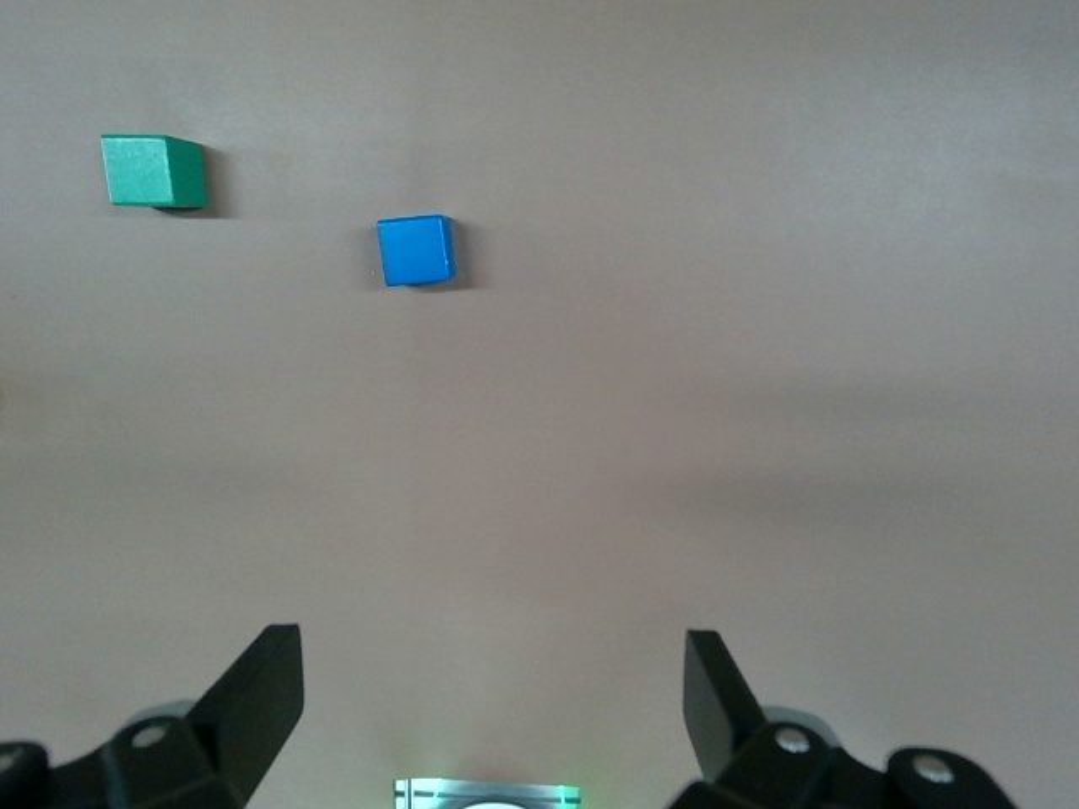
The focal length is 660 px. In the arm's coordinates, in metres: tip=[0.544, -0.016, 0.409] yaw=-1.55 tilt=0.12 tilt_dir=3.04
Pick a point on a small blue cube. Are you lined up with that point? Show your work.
Small blue cube: at (413, 243)
Going straight down, the gripper lands at: (533, 365)
Offset right in the image: about -0.088 m
Offset up in the image: about 0.103 m
Image right, in the arm's axes = (cos(yaw), sin(yaw)) = (cos(-1.55), sin(-1.55)) = (0.021, -1.000)
Image up, in the arm's axes = (-sin(yaw), cos(yaw)) = (1.000, 0.021)
Move = offset right * image right + offset up * image up = -0.088 * (0.021, -1.000) + 0.103 * (1.000, 0.021) = (0.101, 0.090) m
Goal = tip + move = (0.544, -0.016) + (0.101, 0.090) = (0.645, 0.074) m
Distance to move = sqrt(0.101^2 + 0.090^2) = 0.135 m
Lined up (within 0.02 m)? 0.135 >= 0.02, so no
